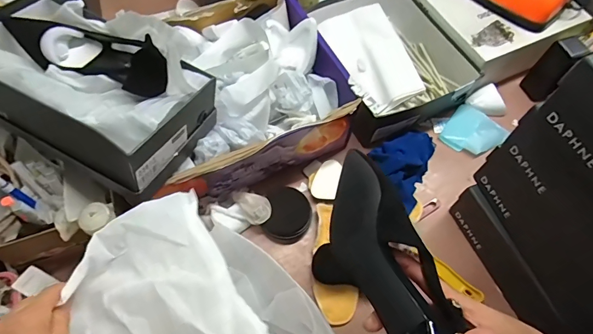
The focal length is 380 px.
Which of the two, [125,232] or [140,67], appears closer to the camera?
[125,232]

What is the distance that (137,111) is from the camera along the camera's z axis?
18.36 inches

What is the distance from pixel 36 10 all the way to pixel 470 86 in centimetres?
73.7

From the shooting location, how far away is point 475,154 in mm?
748

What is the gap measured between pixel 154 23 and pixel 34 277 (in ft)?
1.379

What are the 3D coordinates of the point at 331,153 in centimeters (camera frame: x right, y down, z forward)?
(7.0, -2.5, 76.5)

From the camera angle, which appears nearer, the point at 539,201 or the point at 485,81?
the point at 539,201

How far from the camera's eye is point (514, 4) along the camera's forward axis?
818 millimetres

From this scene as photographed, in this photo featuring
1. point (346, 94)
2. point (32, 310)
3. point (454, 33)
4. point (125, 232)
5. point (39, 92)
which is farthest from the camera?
point (454, 33)

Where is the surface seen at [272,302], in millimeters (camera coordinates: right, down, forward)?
(-33, 190, 522)

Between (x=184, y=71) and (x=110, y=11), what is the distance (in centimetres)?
78.1

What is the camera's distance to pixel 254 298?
0.531m

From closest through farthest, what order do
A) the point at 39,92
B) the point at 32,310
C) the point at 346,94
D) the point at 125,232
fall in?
the point at 32,310, the point at 125,232, the point at 39,92, the point at 346,94

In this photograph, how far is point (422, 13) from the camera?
0.821 metres

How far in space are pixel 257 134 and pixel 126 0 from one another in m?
0.815

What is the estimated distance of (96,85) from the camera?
52.0 centimetres

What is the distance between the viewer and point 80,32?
550mm

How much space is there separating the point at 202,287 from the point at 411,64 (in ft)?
2.116

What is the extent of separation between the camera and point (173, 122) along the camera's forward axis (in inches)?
19.87

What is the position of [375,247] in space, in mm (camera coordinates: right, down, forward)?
(72, 74, 342)

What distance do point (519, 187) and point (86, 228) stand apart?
58.0 cm

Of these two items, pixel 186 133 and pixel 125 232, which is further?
pixel 186 133

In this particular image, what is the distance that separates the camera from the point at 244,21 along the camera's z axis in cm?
68.6
